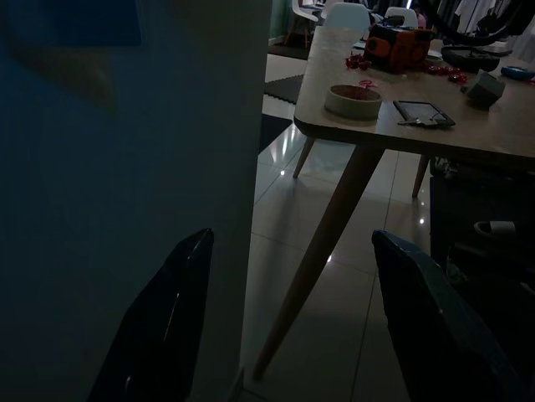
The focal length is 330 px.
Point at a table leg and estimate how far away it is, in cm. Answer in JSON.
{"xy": [364, 159], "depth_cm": 52.9}
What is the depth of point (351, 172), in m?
0.555
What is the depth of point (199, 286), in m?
0.093
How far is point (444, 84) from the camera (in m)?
0.750
